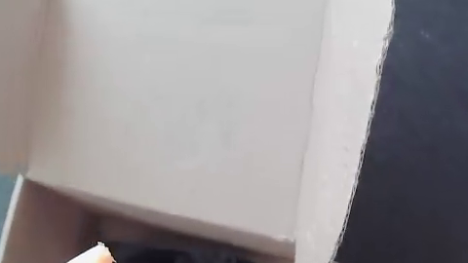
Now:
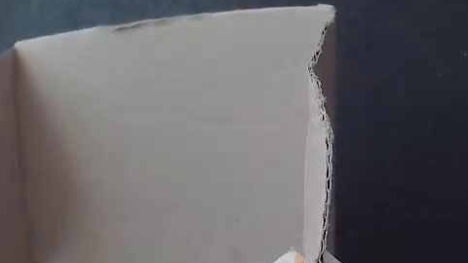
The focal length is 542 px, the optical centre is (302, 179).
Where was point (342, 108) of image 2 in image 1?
hidden
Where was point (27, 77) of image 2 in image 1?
out of view
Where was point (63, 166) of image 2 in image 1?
[80, 61]
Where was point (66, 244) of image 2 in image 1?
[66, 133]
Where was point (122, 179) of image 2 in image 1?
[134, 71]
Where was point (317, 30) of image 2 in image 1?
out of view
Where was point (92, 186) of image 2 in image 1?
[104, 78]
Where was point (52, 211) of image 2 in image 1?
[58, 103]
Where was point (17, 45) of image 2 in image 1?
out of view
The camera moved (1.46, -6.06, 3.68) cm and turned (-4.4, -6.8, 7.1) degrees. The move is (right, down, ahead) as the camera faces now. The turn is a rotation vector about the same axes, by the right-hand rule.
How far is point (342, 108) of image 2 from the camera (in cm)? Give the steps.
Match in image 1: hidden, so can't triangulate
Depth ≈ 30.3 cm
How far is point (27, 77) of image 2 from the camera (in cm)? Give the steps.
Match in image 1: out of view, so can't triangulate
Depth ≈ 21.8 cm
